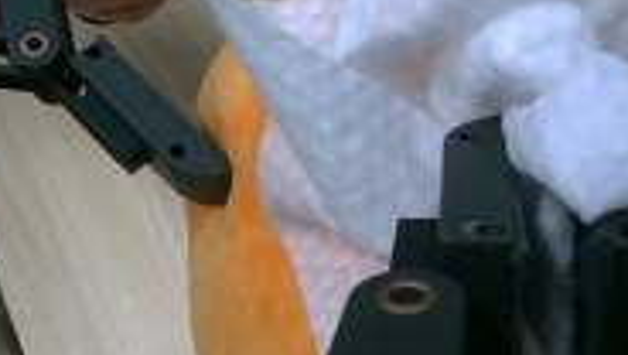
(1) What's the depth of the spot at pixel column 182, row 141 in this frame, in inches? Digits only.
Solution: 6.2
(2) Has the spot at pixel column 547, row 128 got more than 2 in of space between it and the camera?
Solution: yep
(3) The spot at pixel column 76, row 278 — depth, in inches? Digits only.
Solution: 10.3
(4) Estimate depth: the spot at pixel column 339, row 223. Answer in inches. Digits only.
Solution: 4.5
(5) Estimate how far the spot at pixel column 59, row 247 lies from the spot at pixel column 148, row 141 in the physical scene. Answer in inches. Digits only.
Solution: 5.1
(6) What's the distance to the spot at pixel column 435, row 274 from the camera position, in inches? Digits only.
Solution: 2.8
